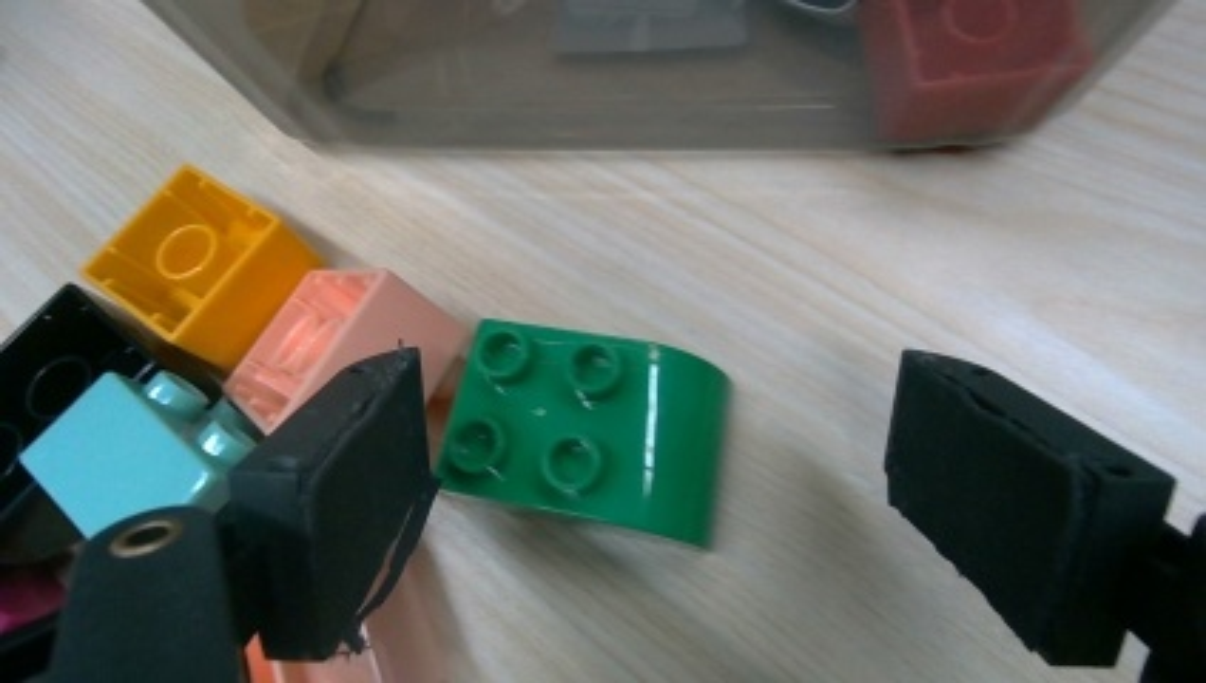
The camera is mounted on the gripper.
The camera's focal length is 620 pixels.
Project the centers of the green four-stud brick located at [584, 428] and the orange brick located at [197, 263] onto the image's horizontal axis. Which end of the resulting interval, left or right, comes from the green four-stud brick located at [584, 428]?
Right
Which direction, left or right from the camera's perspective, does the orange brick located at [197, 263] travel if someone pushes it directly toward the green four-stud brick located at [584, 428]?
Right
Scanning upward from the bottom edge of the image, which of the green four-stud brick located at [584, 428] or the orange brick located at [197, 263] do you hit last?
The orange brick
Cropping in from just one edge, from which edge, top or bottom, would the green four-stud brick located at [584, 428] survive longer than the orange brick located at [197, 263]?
Top
